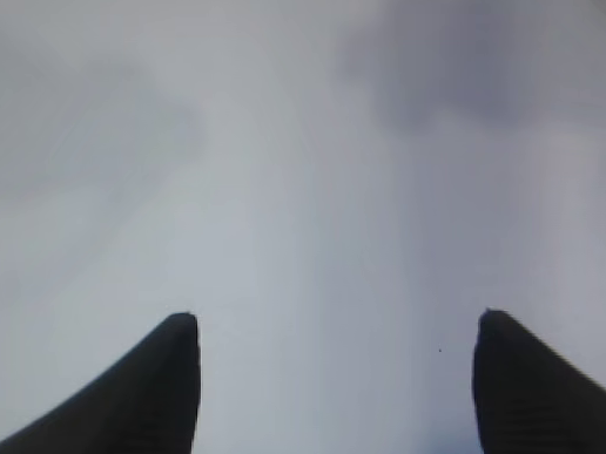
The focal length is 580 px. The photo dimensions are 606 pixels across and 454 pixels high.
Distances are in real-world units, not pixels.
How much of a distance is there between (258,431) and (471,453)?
0.354 ft

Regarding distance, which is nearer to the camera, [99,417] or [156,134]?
[99,417]

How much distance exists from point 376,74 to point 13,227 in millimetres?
186

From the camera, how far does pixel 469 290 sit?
0.286 meters

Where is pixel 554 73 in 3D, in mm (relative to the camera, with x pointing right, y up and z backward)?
(121, 74, -272)

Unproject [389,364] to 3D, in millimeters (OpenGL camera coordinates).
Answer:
(43, -68, -290)

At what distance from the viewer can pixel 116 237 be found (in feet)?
0.925

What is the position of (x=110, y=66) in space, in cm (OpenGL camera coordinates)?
(-8.9, 7.5, -27.1)

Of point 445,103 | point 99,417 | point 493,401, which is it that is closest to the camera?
point 99,417

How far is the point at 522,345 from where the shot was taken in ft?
0.327

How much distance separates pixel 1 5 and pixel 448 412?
288 mm

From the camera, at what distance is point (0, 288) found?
285 millimetres

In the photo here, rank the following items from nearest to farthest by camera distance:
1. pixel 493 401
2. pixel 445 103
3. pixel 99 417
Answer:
1. pixel 99 417
2. pixel 493 401
3. pixel 445 103

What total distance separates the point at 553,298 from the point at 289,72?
171mm

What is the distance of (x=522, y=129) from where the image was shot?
0.276m

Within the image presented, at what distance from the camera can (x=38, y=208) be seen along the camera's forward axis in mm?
280

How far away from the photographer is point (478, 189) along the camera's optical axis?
279 millimetres

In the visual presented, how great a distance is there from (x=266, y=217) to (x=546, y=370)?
0.653 ft

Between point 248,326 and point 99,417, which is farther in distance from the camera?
point 248,326

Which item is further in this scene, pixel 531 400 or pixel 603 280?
pixel 603 280

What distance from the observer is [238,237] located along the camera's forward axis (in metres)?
0.282

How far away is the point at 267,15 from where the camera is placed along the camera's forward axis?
0.268 meters

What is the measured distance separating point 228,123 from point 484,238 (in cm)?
13.7
